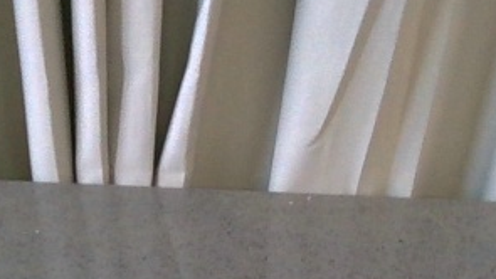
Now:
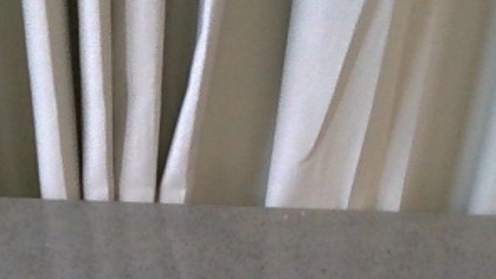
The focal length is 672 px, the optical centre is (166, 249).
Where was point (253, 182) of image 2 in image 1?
[256, 164]
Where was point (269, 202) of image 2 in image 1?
[273, 186]
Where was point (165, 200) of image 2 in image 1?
[163, 184]
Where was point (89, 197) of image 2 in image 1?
[83, 180]
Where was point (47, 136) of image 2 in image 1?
[38, 116]
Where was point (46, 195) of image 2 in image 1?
[37, 178]
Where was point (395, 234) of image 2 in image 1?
[408, 222]
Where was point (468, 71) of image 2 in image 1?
[488, 48]
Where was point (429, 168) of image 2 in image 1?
[444, 152]
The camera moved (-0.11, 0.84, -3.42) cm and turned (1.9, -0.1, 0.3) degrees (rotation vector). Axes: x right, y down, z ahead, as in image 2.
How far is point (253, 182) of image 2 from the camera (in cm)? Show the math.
In image 1: (256, 164)
Lens distortion: small
Corrected for the turn = (256, 164) rotated by (-1.9, 0.1, -0.3) degrees = (256, 186)
Parallax in y = 186 - 182 = 4 px, too small to triangulate
Depth by eye ≈ 63.1 cm
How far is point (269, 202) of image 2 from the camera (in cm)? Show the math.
In image 1: (273, 186)
Lens distortion: small
Corrected for the turn = (273, 186) rotated by (-1.9, 0.1, -0.3) degrees = (274, 208)
Parallax in y = 208 - 202 = 6 px, too small to triangulate
Depth by eye ≈ 62.3 cm
